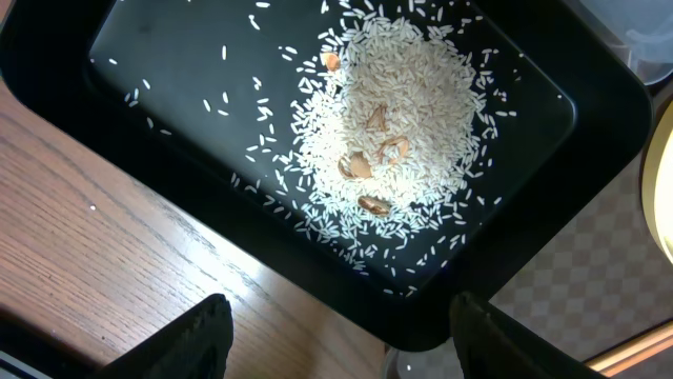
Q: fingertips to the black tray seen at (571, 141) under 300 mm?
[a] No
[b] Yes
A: [b] Yes
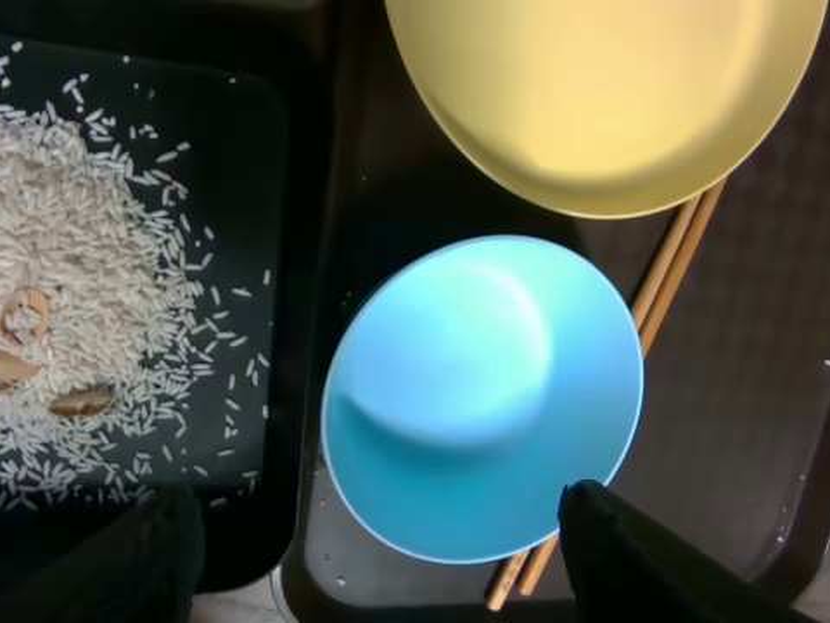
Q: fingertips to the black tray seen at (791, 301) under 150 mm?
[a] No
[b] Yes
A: [a] No
